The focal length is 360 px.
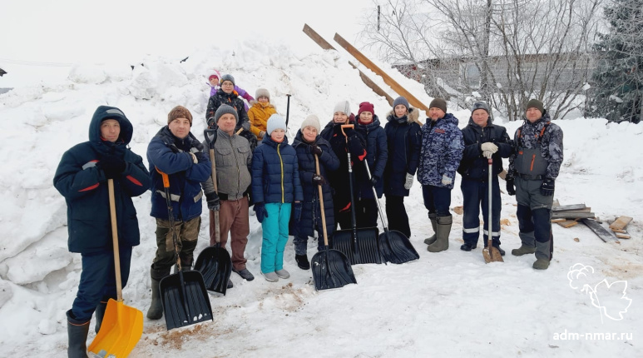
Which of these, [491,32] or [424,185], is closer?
[424,185]

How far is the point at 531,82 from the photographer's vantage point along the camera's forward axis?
12109 mm

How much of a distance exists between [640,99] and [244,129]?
1246 cm

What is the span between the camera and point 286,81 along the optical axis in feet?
26.1

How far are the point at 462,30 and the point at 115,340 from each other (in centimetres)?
1307

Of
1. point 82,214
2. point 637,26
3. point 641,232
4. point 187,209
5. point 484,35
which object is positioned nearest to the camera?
point 82,214

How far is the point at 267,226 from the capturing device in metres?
4.21

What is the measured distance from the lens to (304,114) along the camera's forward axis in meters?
7.67

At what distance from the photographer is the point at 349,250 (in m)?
4.62

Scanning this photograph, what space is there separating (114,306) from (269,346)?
1.30 m

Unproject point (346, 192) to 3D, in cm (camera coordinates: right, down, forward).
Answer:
(35, 19, 495)

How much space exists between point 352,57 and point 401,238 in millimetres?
7620

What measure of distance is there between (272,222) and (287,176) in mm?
568

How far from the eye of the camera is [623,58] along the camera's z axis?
36.0 ft

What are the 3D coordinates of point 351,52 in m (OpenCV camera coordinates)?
(0.96, -4.05, 11.46)

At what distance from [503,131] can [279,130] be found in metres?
2.89

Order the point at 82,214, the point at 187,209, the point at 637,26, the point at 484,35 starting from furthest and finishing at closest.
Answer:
1. the point at 484,35
2. the point at 637,26
3. the point at 187,209
4. the point at 82,214

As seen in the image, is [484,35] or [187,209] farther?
[484,35]

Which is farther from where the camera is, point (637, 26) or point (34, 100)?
point (637, 26)

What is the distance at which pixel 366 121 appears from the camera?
4.82m

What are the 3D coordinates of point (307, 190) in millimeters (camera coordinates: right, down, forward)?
(-177, 140, 4453)

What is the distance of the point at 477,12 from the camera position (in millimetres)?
11961

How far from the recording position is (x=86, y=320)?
280cm
